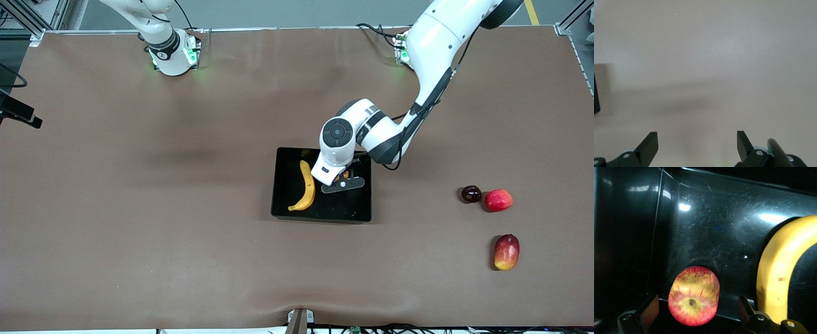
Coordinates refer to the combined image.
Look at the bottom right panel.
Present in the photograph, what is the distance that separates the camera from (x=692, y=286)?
156 mm

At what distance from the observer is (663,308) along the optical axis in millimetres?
224

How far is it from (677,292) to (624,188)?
12.7cm

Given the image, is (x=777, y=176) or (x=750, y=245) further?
(x=750, y=245)

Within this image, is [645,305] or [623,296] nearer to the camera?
[645,305]

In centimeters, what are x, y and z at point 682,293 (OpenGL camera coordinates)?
(-2.9, -4.9, -15.6)

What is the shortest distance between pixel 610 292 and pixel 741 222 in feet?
0.626

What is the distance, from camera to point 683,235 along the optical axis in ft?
0.692

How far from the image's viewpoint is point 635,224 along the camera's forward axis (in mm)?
170

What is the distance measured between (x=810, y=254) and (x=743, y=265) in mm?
95

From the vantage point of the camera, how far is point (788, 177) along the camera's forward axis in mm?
156

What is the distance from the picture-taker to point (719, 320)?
0.728 ft

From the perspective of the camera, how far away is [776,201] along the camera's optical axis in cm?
18.6

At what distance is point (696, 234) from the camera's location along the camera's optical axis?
0.208 meters

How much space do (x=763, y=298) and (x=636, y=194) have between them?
205 millimetres

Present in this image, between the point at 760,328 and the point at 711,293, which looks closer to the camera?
the point at 760,328

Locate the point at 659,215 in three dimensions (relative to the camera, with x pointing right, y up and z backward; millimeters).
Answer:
(-73, 56, -209)
